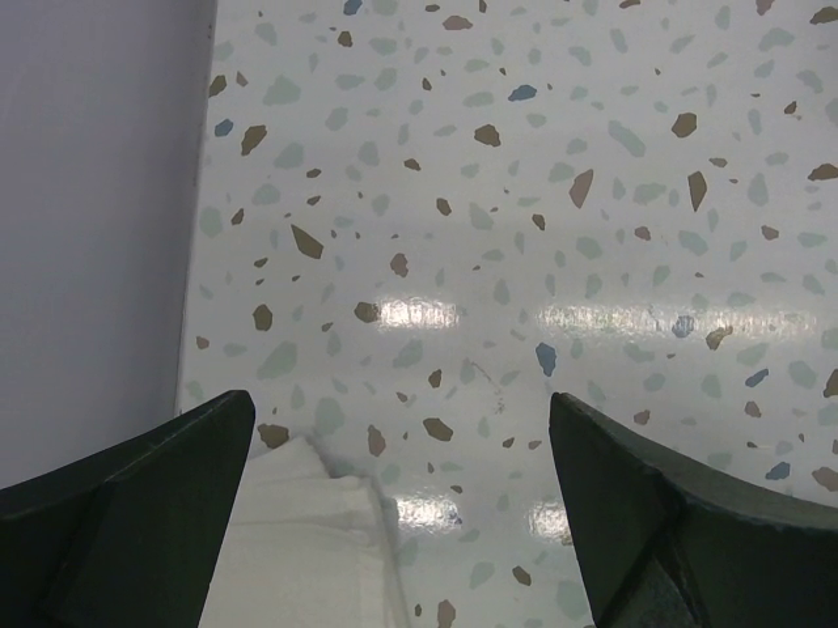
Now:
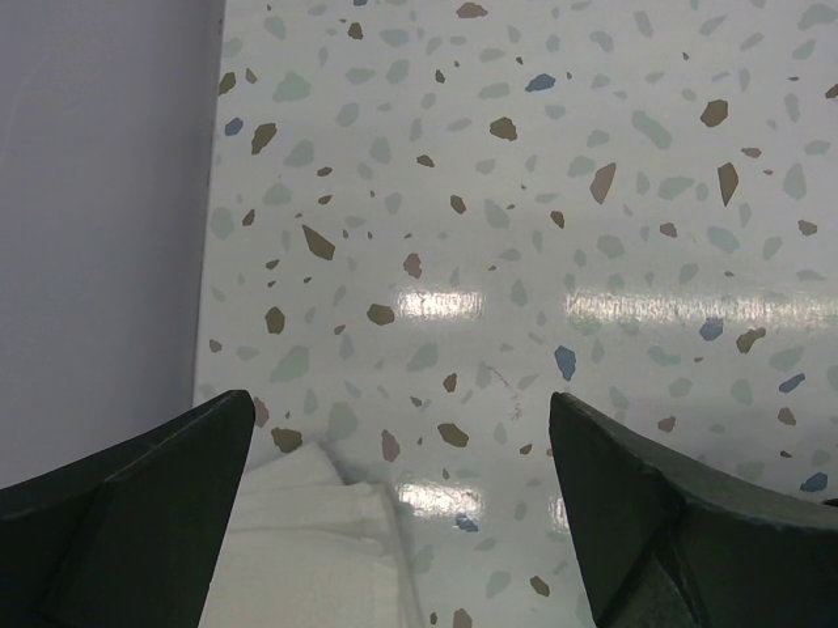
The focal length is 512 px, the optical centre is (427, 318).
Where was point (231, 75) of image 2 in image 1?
[221, 78]
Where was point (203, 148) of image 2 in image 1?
[192, 148]
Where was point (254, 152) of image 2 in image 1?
[244, 153]
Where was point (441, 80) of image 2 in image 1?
[428, 88]
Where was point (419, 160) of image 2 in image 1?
[406, 163]
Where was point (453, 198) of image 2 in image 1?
[439, 200]
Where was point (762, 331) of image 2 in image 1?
[730, 329]
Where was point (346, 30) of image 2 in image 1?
[336, 38]
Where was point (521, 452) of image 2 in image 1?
[504, 445]
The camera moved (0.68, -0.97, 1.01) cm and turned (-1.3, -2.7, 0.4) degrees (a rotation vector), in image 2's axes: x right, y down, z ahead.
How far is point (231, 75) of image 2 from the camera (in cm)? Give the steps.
In image 1: (221, 78)
Lens distortion: small
With the camera's turn undone = (221, 78) rotated by (1.3, 2.7, -0.4) degrees = (245, 69)
Disparity in x = 245 − 231 = 14 px
Pixels from centre = 245 − 427 = -182 px
Depth = (focal length × move right − pixels from centre × move ahead) / disparity = (512 × 0.68 − (-182) × 1.01) / 14 = (348.16 − (-183.82)) / 14 = 531.98 / 14 = 38.0 cm
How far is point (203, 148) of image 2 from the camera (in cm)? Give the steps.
In image 1: (192, 148)
Lens distortion: small
With the camera's turn undone = (192, 148) rotated by (1.3, 2.7, -0.4) degrees = (218, 140)
Disparity in x = 218 − 203 = 15 px
Pixels from centre = 218 − 427 = -209 px
Depth = (focal length × move right − pixels from centre × move ahead) / disparity = (512 × 0.68 − (-209) × 1.01) / 15 = (348.16 − (-211.09)) / 15 = 559.25 / 15 = 37.3 cm
